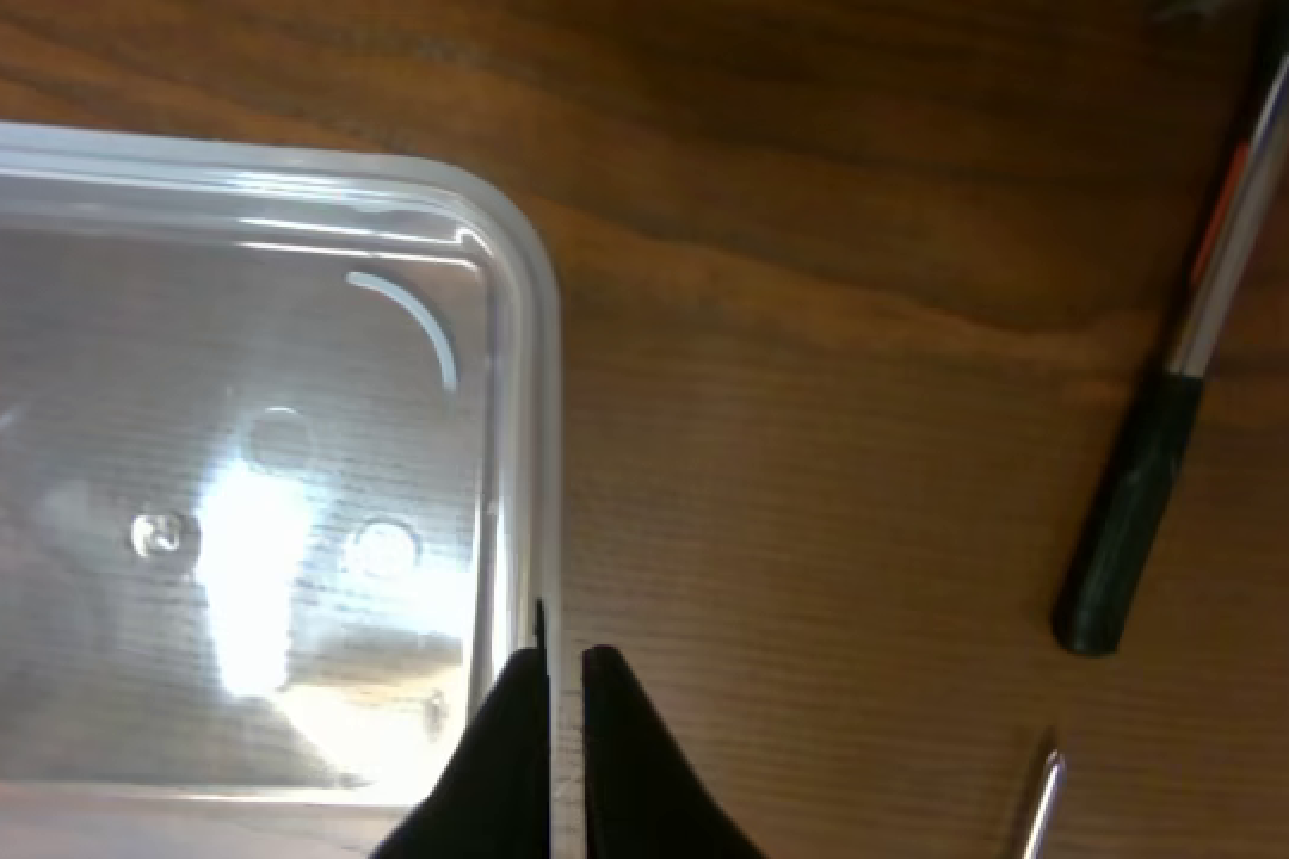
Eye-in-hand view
Operator: How long is the black handle please (cm)?
Robot: 8.1
Operator: How far into the scene is the container, counting from the camera (cm)?
Robot: 19.9
